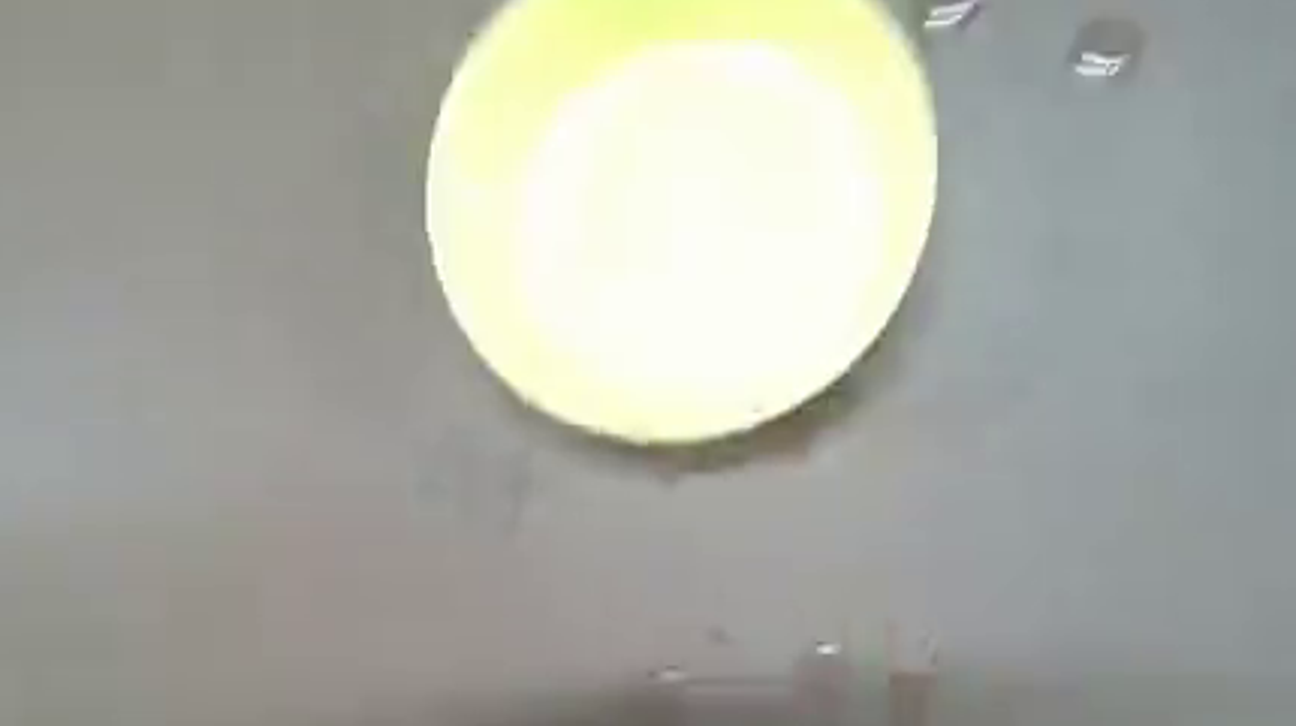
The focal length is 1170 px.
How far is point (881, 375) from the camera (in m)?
0.305
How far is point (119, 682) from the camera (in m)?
0.368
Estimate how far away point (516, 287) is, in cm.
31.4
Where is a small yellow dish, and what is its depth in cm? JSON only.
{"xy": [688, 143], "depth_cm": 31.1}
